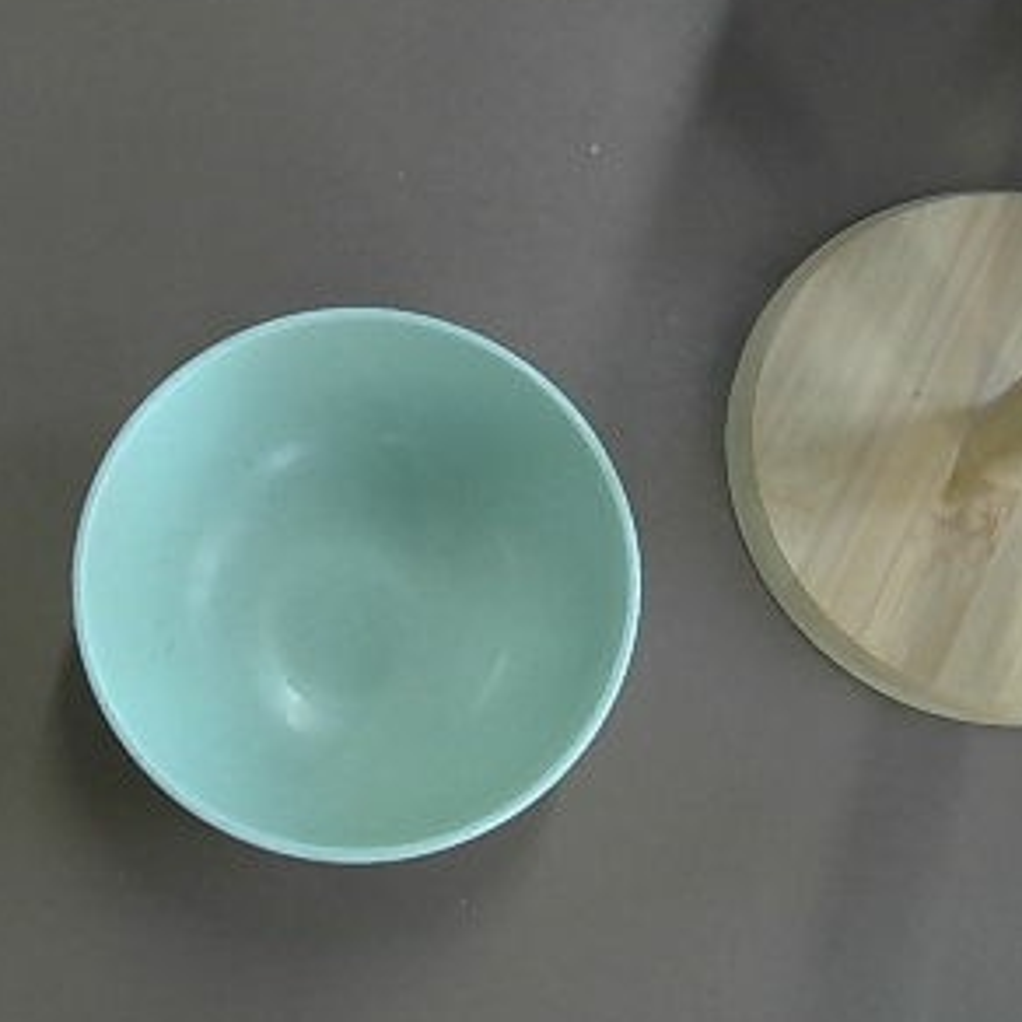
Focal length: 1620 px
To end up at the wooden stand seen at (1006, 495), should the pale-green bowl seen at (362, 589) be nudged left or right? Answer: right
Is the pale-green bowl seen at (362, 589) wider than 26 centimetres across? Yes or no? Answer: no
